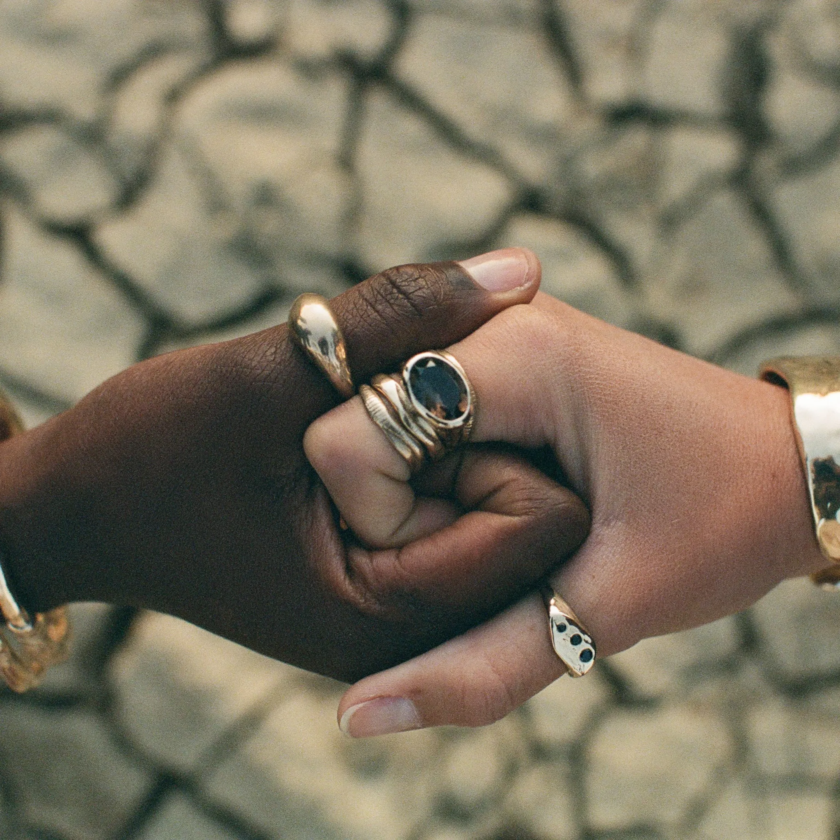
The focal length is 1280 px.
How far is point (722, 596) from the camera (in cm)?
37.0
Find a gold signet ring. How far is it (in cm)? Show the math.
Pixel: (322, 340)
Opposite edges: (299, 295), (350, 396)
Size in the image = sqrt((350 - 299)^2 + (396 - 295)^2) = 113 px
True size: about 3.1 cm
Distance = focal length * true size / size in the image = 1280 * 3.1 / 113 = 35.1 cm
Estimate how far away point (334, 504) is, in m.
0.364
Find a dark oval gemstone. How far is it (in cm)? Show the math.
Pixel: (439, 388)
Opposite edges: (414, 362), (463, 415)
Size in the image = sqrt((463 - 414)^2 + (415 - 362)^2) = 72 px
True size: about 2.0 cm
Distance = focal length * true size / size in the image = 1280 * 2.0 / 72 = 35.6 cm
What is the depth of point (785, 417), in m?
0.376
